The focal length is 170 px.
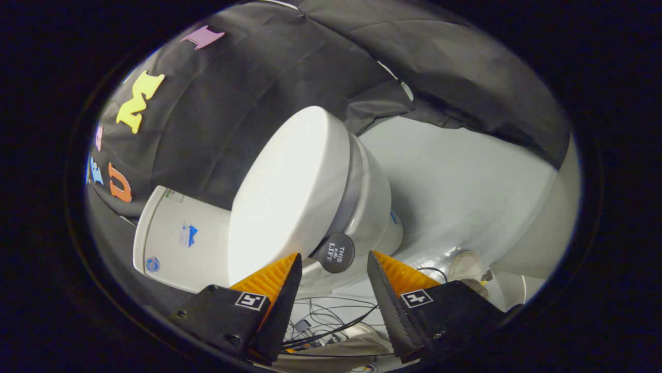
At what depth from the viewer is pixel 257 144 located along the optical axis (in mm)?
836

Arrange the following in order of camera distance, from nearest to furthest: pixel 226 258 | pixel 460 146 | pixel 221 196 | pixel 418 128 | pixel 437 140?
pixel 226 258 → pixel 460 146 → pixel 437 140 → pixel 418 128 → pixel 221 196

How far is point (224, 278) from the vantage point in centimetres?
31.8

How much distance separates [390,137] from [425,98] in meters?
0.270

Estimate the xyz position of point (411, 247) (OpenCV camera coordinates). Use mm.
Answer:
(217, 192, 413)

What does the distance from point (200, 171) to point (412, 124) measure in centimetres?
118.6

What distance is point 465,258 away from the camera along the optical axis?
0.265 meters

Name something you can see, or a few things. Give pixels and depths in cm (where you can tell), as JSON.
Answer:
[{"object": "booth wall", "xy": [232, 103], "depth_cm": 59.8}, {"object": "floor", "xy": [465, 197], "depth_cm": 37.3}, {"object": "toilet lid", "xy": [289, 191]}, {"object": "cistern", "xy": [176, 238]}]

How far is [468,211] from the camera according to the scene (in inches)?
13.85

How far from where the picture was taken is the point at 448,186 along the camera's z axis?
42.6 cm

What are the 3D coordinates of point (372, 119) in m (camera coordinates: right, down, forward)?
(0.202, -0.436, 0.827)

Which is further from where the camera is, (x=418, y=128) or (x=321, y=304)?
(x=418, y=128)

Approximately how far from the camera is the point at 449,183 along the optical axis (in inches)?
16.87

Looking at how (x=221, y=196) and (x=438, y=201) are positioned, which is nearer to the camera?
(x=438, y=201)

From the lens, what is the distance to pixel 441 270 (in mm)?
321

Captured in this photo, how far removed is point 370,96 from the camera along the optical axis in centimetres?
72.7

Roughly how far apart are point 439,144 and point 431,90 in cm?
23.7

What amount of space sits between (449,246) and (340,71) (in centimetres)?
92.5
